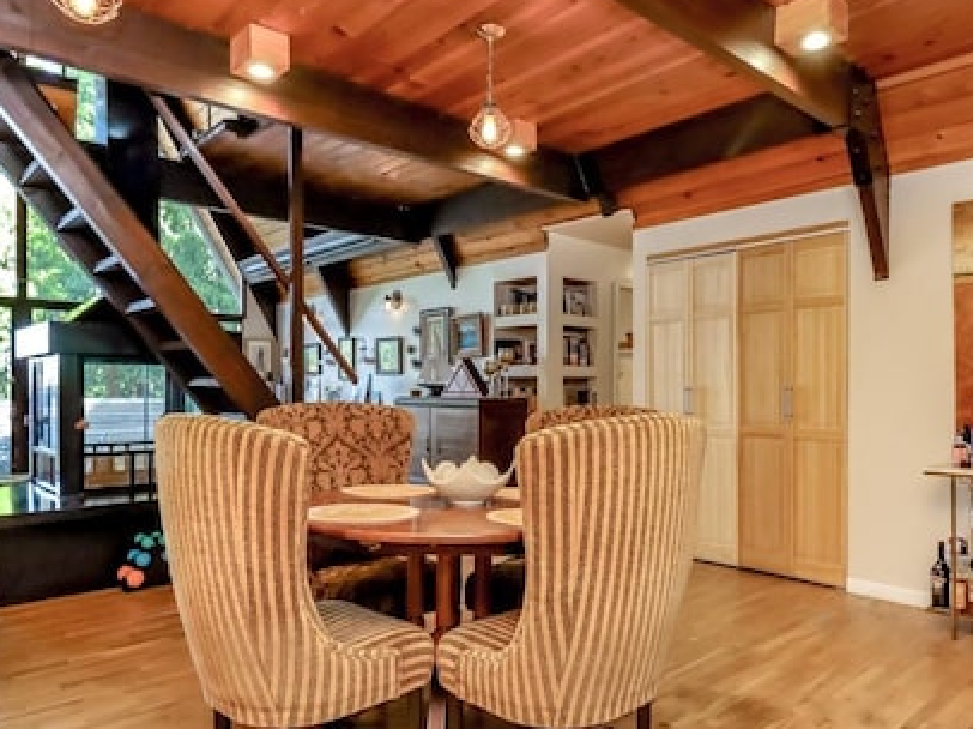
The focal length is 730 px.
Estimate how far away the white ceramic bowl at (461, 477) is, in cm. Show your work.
Edge pixels: (425, 478), (512, 471)
Physical size: about 29.8 cm
Size in pixels = sqrt((512 - 425)^2 + (478 - 471)^2) = 87 px
Distance = focal length * physical size / size in pixels = 730 * 29.8 / 87 = 250.0 cm
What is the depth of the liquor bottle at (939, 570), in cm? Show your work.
Edge pixels: (939, 541), (939, 609)
Physical size: about 33.6 cm
Size in pixels = 609 - 541 = 68 px
Distance = focal length * physical size / size in pixels = 730 * 33.6 / 68 = 360.7 cm
